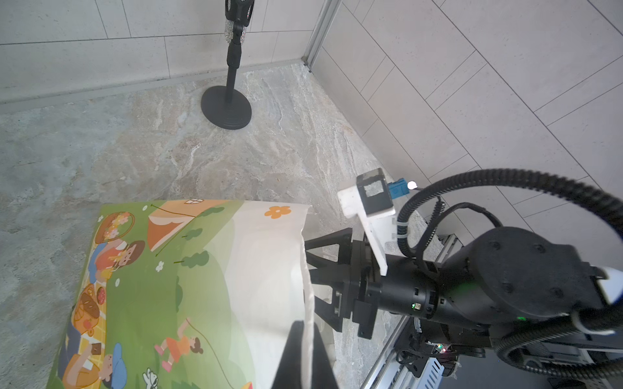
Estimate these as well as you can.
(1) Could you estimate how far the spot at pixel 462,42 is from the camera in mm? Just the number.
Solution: 489
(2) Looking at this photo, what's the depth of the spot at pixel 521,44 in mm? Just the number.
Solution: 435
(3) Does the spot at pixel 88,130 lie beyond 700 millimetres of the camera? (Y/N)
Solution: N
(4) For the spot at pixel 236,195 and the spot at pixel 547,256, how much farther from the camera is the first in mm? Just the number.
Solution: 281
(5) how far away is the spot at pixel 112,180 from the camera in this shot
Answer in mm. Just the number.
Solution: 360
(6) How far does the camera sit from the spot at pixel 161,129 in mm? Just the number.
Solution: 426
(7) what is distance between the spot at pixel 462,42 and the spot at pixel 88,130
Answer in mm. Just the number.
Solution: 769
